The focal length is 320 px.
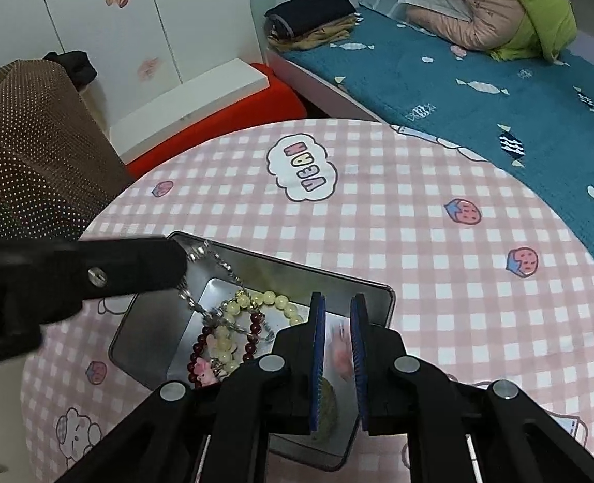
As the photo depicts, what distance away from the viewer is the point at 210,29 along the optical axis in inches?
41.92

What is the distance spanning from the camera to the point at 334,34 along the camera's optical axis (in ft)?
3.413

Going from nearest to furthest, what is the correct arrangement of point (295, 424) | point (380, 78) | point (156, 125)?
point (295, 424) < point (380, 78) < point (156, 125)

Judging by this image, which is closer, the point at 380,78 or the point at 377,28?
the point at 380,78

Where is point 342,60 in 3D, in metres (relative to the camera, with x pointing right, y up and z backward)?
(0.142, 0.619, -0.964)

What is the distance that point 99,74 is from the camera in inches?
37.57

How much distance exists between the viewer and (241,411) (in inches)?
2.55

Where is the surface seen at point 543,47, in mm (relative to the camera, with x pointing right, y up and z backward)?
(904, 727, -762)

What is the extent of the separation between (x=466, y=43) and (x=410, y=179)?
1064mm

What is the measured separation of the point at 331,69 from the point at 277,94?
0.229m

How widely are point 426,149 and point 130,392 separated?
345 mm

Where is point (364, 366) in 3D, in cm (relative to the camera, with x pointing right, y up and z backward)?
(1.8, -3.5, -8.2)

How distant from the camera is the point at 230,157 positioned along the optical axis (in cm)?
33.2

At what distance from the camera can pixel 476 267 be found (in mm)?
214

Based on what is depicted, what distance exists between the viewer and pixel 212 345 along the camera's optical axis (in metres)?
0.215

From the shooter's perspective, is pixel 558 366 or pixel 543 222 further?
pixel 543 222

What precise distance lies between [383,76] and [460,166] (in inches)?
29.52

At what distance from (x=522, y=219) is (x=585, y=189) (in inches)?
22.71

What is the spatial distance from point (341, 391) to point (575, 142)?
91.5 centimetres

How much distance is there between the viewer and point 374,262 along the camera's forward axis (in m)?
0.235

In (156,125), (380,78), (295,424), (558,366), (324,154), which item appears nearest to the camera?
(295,424)

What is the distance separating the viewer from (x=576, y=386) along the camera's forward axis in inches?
5.63

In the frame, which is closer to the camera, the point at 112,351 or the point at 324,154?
the point at 112,351
